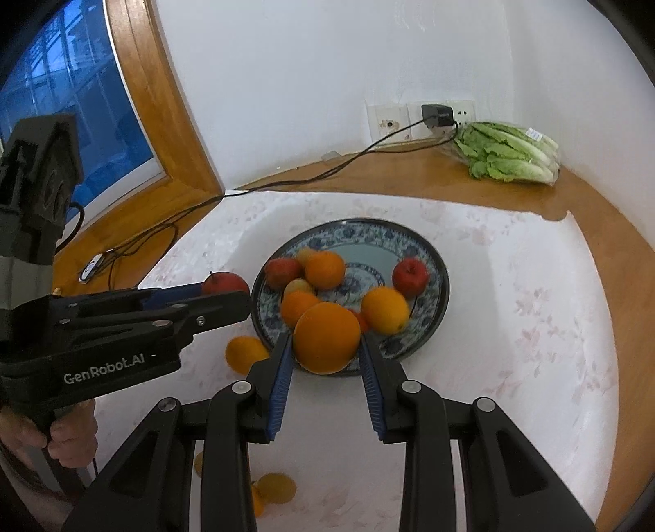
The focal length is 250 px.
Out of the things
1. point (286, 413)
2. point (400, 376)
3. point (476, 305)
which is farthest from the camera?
point (476, 305)

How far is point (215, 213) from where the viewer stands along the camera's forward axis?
41.4cm

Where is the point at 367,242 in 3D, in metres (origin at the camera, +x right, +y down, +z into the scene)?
(0.042, -0.035, 0.262)

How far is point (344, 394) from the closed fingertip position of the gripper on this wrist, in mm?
63

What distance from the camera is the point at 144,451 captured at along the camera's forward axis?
44 millimetres

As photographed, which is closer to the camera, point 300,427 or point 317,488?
point 317,488

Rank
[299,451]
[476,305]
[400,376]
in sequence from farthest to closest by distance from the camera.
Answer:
[476,305] > [299,451] > [400,376]

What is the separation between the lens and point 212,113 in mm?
368

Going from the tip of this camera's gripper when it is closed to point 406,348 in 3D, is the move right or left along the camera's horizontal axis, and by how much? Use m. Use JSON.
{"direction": "right", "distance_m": 0.054}

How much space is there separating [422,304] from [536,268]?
0.138 meters

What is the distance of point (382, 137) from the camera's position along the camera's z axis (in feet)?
1.504

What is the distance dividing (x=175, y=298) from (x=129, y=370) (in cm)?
8.9

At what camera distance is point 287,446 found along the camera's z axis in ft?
0.480

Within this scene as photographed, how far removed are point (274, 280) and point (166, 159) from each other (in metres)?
0.401

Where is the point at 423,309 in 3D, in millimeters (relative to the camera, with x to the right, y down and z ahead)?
(77, 27, 191)

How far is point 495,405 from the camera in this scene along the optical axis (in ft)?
0.200

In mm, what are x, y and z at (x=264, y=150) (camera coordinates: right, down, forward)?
(-126, -250, 449)

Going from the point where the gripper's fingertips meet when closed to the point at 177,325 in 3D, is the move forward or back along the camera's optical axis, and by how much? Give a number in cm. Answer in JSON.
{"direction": "back", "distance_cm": 3.7}

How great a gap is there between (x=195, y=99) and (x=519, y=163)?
57.4 cm

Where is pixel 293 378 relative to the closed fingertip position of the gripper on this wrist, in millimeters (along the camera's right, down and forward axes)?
(-27, 43, 54)

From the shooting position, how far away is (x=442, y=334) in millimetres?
180

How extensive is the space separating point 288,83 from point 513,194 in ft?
1.405

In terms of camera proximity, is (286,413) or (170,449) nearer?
(170,449)

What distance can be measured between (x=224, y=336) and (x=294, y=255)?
4.34 inches

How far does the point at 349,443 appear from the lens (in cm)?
14.1

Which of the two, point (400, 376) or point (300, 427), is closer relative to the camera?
point (400, 376)

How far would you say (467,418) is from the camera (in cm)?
6.3
